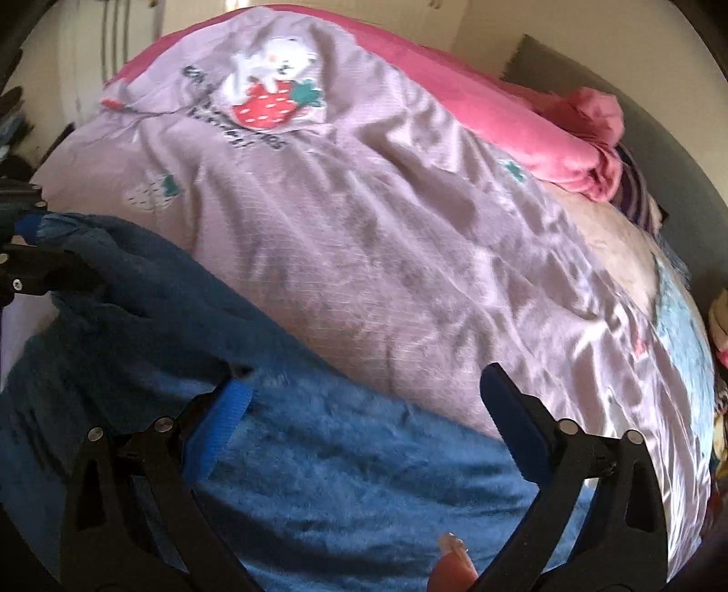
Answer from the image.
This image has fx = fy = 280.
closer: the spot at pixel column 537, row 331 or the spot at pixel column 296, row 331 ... spot at pixel column 296, row 331
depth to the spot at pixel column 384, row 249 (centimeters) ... 19
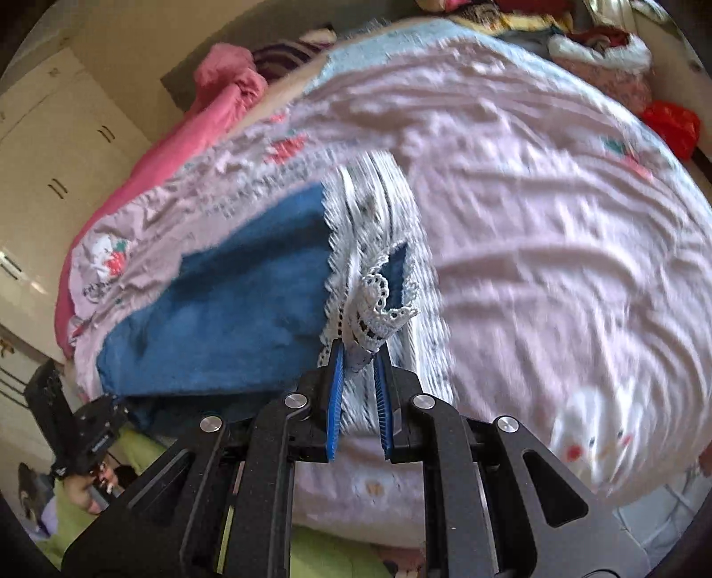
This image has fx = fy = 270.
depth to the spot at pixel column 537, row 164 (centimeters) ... 18
